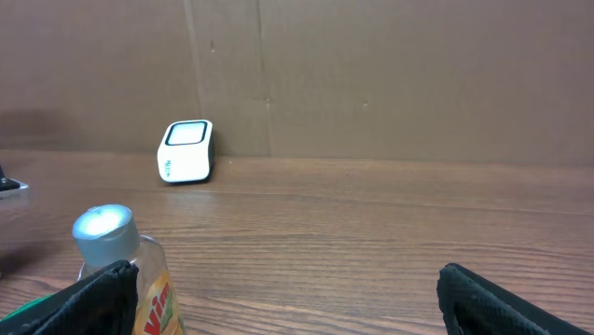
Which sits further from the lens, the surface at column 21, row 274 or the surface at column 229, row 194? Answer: The surface at column 229, row 194.
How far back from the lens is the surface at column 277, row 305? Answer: 12.1 in.
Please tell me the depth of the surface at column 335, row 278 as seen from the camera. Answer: 13.3 in.
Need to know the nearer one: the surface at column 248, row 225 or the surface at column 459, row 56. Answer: The surface at column 248, row 225.
